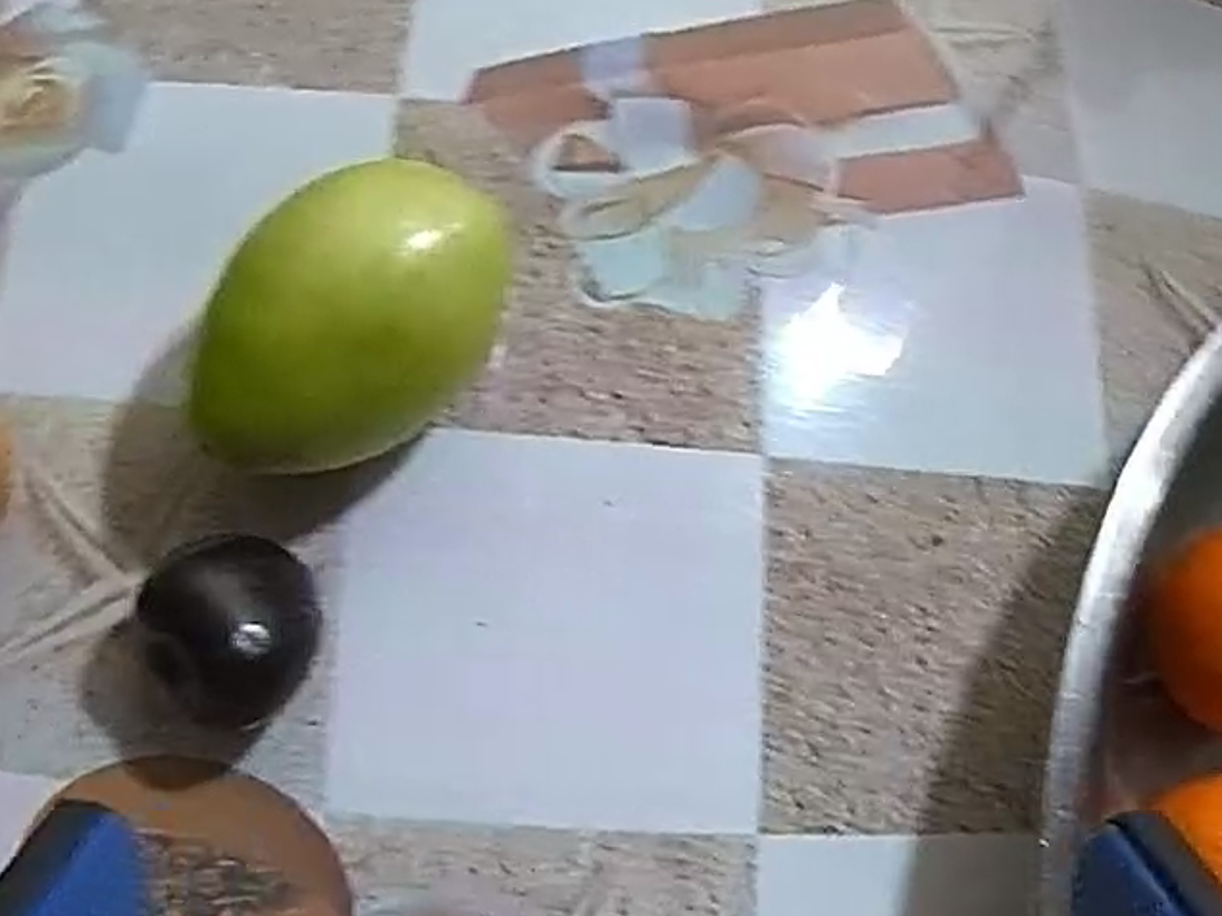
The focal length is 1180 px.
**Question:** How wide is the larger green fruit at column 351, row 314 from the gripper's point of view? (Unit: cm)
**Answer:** 4 centimeters

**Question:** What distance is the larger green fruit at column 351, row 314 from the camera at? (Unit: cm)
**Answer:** 16 centimeters

